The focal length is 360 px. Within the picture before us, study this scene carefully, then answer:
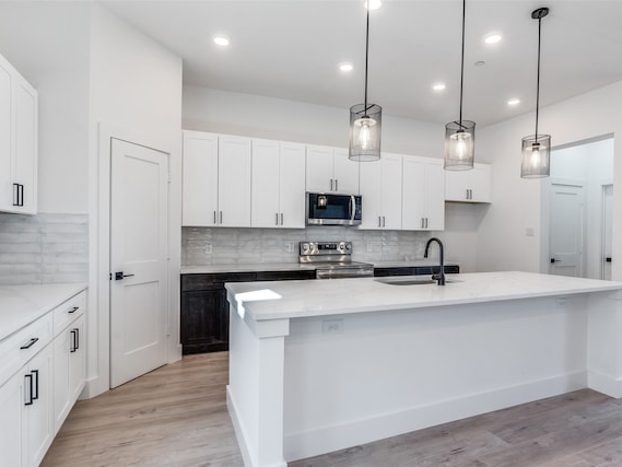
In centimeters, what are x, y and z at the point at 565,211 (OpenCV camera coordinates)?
(391, -34, 539)

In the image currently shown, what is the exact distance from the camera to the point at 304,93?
4.57m

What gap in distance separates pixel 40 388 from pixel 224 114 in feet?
11.5

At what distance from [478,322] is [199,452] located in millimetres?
1972

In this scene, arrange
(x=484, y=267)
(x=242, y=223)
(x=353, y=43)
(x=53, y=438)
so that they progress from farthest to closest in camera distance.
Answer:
1. (x=484, y=267)
2. (x=242, y=223)
3. (x=353, y=43)
4. (x=53, y=438)

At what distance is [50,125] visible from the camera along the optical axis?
2.74 m

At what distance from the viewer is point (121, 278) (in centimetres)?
301

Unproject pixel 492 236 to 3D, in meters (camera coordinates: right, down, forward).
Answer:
(2.90, 0.05, 5.64)

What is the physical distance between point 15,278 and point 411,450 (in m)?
2.97

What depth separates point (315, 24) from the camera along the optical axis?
120 inches

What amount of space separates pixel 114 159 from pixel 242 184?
151 cm

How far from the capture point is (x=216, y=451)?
6.90 ft

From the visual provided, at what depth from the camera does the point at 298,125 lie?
4880mm

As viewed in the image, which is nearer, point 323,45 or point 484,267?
point 323,45

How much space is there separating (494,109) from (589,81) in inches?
45.6

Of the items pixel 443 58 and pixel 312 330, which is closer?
pixel 312 330

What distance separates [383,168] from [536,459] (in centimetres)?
368

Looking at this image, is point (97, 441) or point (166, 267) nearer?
point (97, 441)

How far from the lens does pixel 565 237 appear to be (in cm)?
540

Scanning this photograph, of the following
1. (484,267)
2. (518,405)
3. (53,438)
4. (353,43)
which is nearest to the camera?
(53,438)

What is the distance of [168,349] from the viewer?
3.54 metres

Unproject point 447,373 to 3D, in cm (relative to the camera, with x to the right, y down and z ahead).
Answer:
(92, 94, 239)

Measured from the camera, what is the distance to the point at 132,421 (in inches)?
95.8
